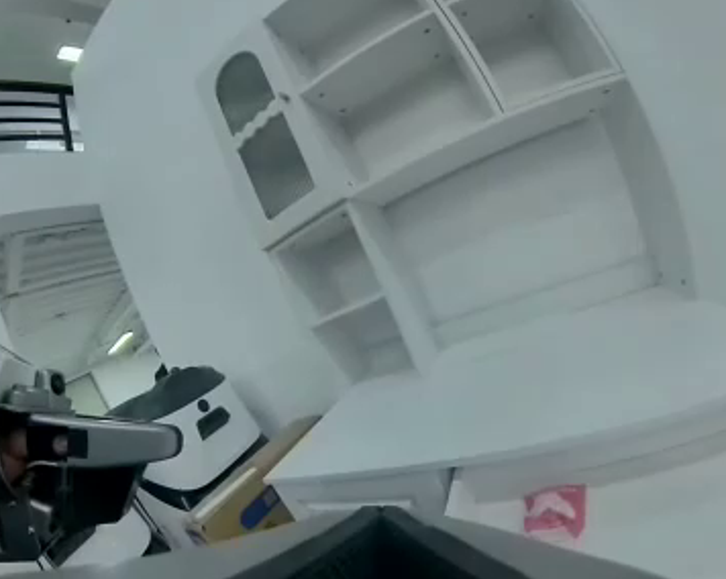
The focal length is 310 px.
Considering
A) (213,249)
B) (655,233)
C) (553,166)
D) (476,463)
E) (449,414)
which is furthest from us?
(213,249)

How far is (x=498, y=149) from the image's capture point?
32.45 inches

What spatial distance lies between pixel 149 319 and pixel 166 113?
1.161m

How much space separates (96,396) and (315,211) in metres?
6.568

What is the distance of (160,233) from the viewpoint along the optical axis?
1512 mm

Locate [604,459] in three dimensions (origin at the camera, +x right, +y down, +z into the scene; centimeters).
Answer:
(35.5, 23.3, 32.7)

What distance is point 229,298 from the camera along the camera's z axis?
1.363 m

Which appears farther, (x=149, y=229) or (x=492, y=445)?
(x=149, y=229)

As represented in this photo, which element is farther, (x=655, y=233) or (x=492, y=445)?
(x=655, y=233)

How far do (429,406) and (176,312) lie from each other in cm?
152.1

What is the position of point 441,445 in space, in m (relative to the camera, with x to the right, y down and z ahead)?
(0.126, 0.247, 0.440)

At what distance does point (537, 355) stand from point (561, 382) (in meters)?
0.159

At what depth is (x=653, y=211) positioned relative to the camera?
0.592 m

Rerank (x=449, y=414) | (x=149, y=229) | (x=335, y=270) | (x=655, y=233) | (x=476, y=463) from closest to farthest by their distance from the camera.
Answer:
(x=476, y=463), (x=449, y=414), (x=655, y=233), (x=335, y=270), (x=149, y=229)

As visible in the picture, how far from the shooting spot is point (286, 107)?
0.795 m

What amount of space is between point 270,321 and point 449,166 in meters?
0.905

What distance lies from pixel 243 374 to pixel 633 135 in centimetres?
167.7

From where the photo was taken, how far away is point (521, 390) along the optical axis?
1.638 ft

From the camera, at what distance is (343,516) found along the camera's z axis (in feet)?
0.286

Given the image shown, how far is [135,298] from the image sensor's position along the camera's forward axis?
1744mm

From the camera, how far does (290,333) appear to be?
1.245 m

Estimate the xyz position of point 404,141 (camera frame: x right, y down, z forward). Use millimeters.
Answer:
(124, -462, 939)

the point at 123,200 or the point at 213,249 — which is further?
the point at 123,200
